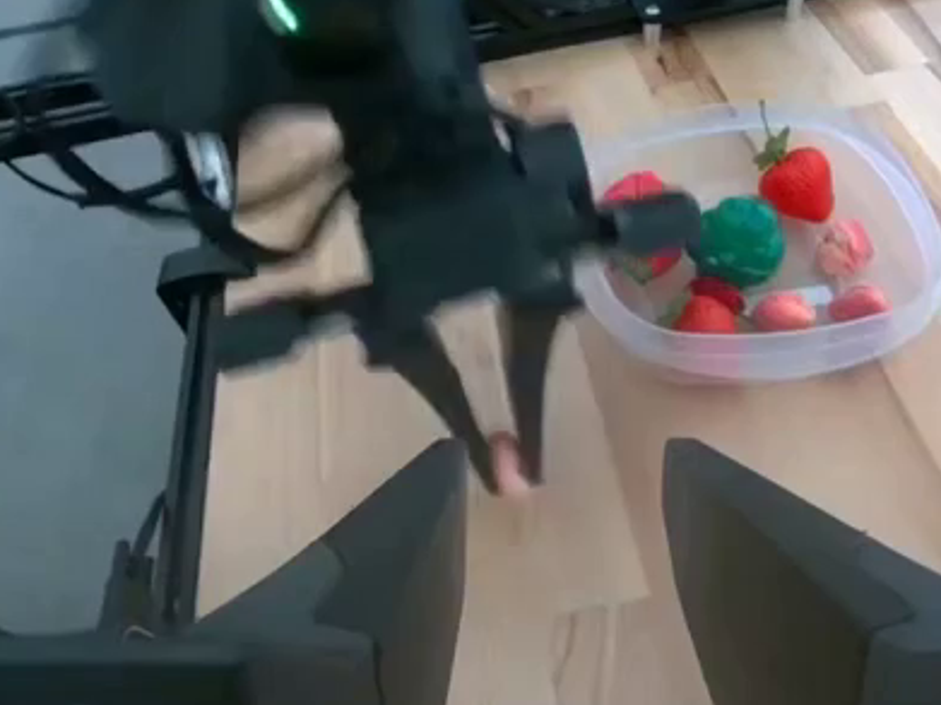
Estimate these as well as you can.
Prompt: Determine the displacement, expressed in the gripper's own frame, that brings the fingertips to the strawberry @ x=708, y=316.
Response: Right 89 millimetres; down 69 millimetres; forward 255 millimetres

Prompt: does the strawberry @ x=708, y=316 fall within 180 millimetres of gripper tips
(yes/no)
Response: No

